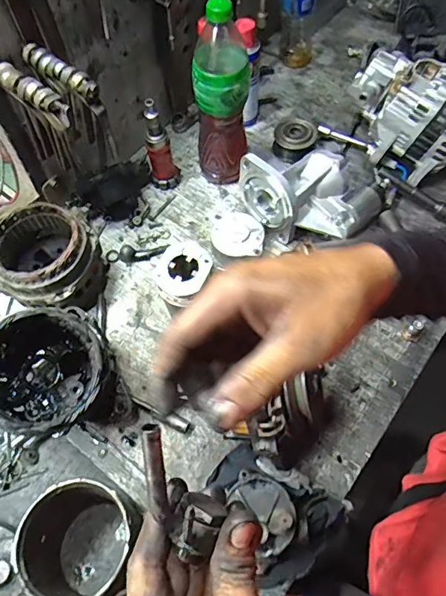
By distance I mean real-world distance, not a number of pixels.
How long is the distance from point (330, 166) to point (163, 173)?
0.879 feet

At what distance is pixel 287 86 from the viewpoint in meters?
0.87

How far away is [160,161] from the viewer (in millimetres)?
700

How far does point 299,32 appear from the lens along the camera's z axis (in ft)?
2.80

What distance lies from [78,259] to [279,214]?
29.4cm

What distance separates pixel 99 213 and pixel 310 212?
13.25 inches

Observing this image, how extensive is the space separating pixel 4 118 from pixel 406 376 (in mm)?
614

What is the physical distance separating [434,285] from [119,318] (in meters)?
0.46

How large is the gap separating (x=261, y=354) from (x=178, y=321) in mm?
48

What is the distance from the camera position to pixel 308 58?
92.6cm

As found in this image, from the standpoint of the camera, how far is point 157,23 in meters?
0.66

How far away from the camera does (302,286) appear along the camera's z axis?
0.23m

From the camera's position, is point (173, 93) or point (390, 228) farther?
point (173, 93)

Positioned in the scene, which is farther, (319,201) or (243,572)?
(319,201)

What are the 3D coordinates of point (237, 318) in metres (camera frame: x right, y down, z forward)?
(0.008, 0.011, 0.239)

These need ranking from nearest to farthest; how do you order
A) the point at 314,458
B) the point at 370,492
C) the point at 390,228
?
the point at 314,458 → the point at 390,228 → the point at 370,492

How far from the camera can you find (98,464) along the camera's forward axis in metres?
0.55

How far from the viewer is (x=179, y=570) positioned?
0.24 m

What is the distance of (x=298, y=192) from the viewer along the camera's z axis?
0.62 meters

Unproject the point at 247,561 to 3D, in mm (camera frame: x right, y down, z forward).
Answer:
(13, 138, 230)

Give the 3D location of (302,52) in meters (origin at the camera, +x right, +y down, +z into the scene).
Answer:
(0.161, -0.497, 0.901)

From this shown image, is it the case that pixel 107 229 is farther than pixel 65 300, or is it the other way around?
pixel 107 229

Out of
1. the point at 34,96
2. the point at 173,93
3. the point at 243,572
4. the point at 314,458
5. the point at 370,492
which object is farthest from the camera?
the point at 370,492
